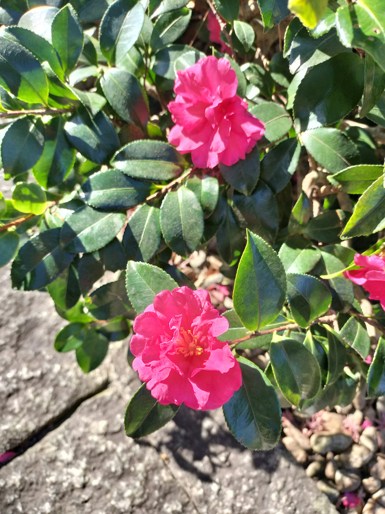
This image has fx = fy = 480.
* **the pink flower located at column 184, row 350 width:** 6 cm
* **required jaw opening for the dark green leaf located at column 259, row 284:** 3 cm
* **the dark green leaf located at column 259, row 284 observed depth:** 26 cm
